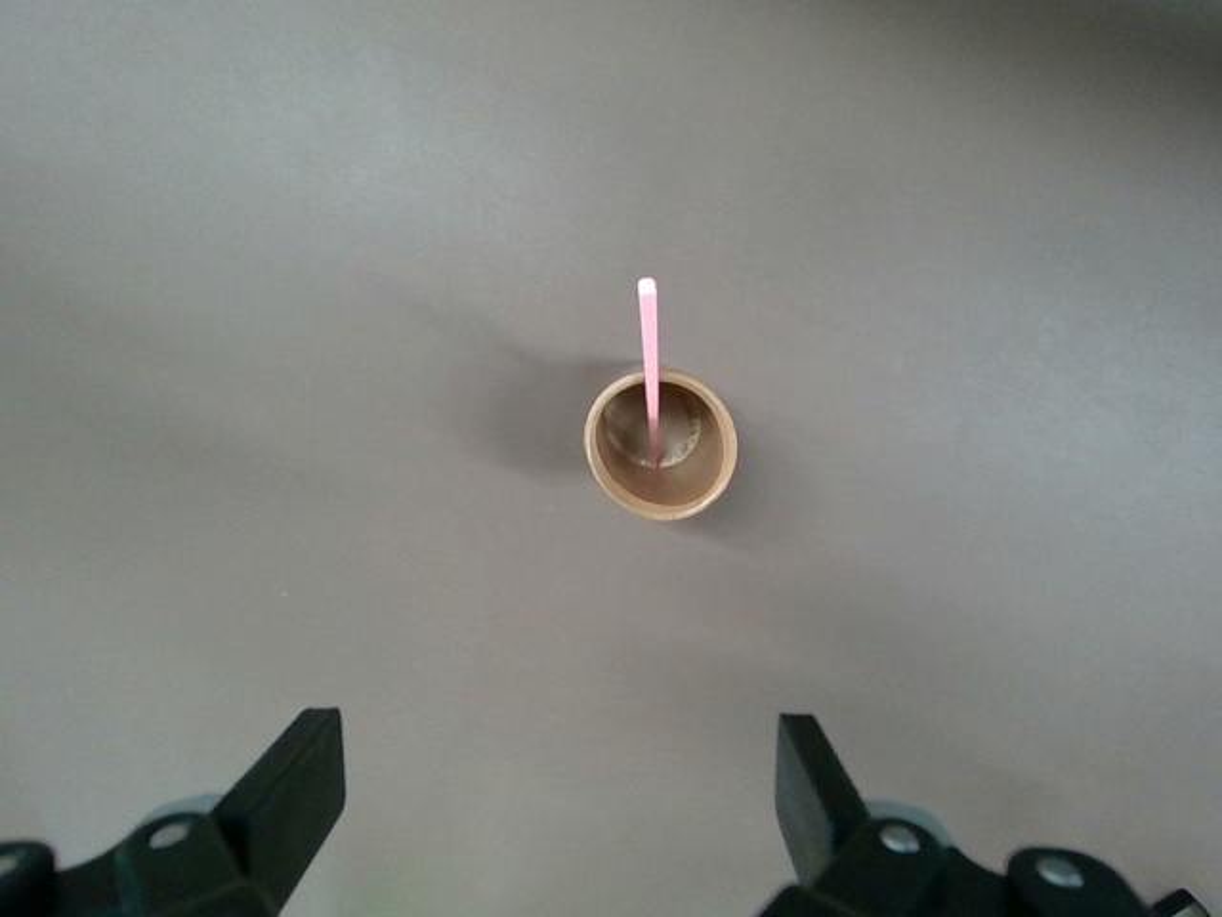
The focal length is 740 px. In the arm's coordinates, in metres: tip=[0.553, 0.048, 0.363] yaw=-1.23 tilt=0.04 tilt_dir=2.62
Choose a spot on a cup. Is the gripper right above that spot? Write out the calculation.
Cup: pixel (697, 486)
Spot straight below the gripper: (610, 473)
Gap right in the picture ≈ 0.054 m
Gap up in the picture ≈ 0.006 m
Picture right, in the arm's axes = (cos(yaw), sin(yaw)) = (cos(-1.23), sin(-1.23)) = (0.334, -0.942)
Picture up, in the arm's axes = (-sin(yaw), cos(yaw)) = (0.942, 0.334)
Move = gap right × picture right + gap up × picture up = 0.054 × (0.334, -0.942) + 0.006 × (0.942, 0.334) = (0.024, -0.049) m
Target = tip + move = (0.553, 0.048) + (0.024, -0.049) = (0.577, -0.001) m
Length of the move = √(0.024² + (-0.049)²) = 0.055 m
Lined up (within 0.02 m)? 0.055 ≥ 0.02, so no
